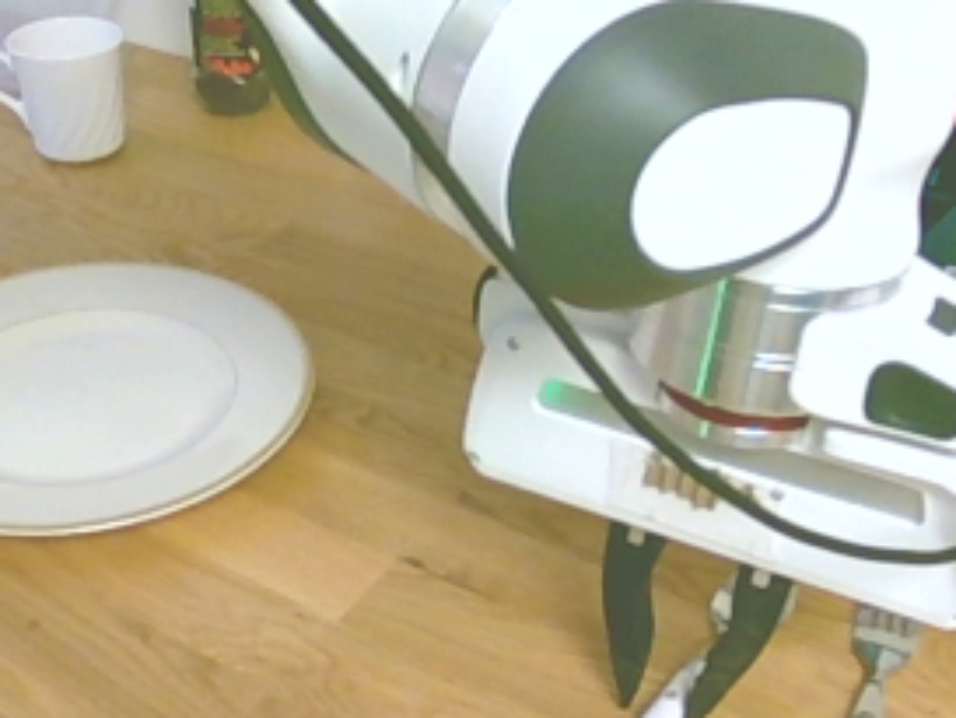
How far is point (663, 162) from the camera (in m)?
0.336
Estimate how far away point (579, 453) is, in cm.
51.3
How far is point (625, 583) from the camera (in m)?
0.542
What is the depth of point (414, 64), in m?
0.368
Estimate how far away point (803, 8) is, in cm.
34.8
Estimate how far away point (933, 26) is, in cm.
37.2
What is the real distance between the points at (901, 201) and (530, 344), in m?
0.139
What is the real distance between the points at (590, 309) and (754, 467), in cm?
13.9
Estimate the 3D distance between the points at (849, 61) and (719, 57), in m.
0.044
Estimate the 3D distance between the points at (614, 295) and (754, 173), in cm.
4.6
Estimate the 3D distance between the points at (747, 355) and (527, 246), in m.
0.114
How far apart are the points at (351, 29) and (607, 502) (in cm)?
20.8
